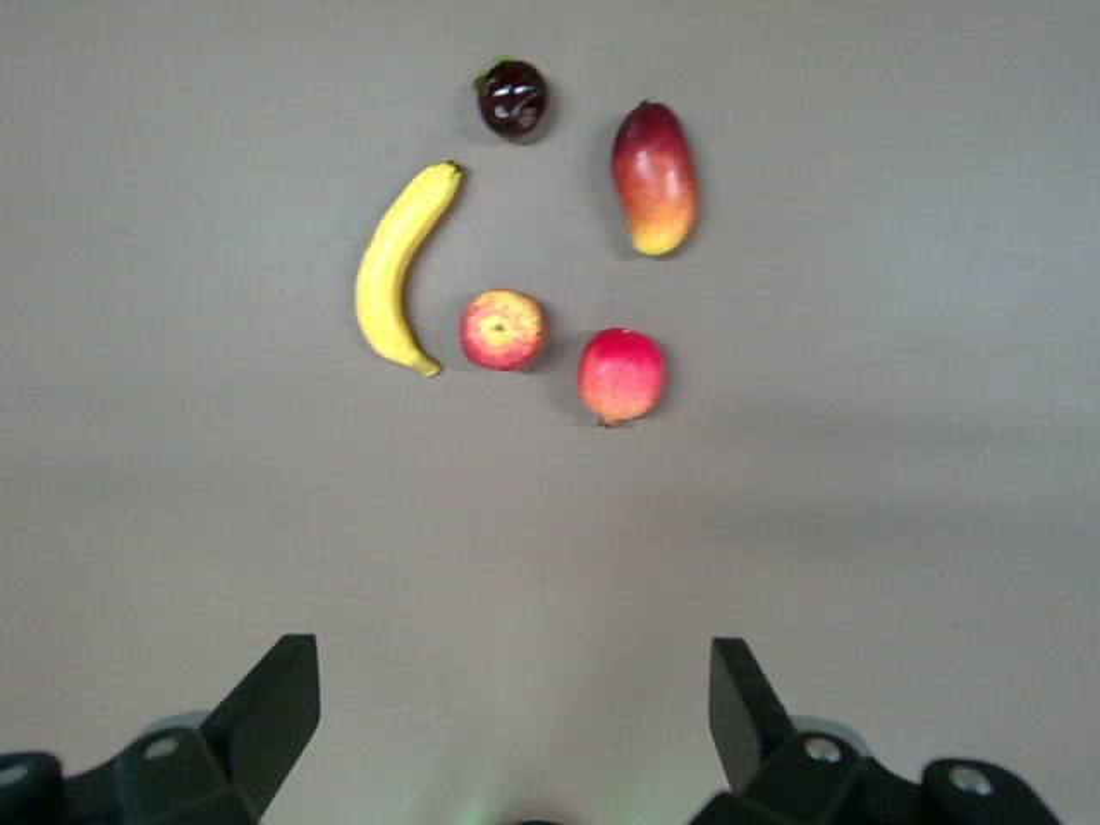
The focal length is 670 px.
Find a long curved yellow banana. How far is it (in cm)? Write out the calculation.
Position in the image: (425, 198)
Endpoints: (394, 361), (414, 179)
Apparent span = √((414 - 394)² + (361 - 179)²) = 183 px
Real span ≈ 16.3 cm
Distance from the camera = focal length × real span / apparent span = 670 × 16.3 / 183 = 59.7 cm
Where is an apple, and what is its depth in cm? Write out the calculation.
Position in the image: (502, 327)
Endpoints: (461, 316), (541, 343)
Apparent span = √((541 - 461)² + (343 - 316)²) = 84 px
Real span ≈ 7.1 cm
Distance from the camera = focal length × real span / apparent span = 670 × 7.1 / 84 = 56.6 cm
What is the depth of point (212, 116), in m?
0.619
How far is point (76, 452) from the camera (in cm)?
68.5
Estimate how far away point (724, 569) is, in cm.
64.3
